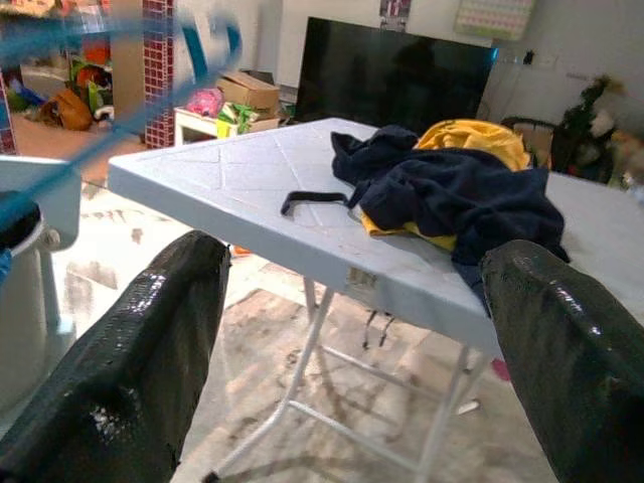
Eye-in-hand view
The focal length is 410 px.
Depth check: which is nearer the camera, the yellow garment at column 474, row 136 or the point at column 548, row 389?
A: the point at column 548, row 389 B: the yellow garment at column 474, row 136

A: the point at column 548, row 389

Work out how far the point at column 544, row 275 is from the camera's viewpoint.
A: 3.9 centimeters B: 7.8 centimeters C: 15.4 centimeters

B: 7.8 centimeters

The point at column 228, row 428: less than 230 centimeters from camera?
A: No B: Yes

B: Yes

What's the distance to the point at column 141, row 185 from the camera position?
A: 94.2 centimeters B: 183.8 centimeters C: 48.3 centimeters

C: 48.3 centimeters

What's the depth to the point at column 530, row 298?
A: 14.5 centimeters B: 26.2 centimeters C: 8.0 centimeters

C: 8.0 centimeters

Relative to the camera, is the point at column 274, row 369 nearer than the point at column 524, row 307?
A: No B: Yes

A: No

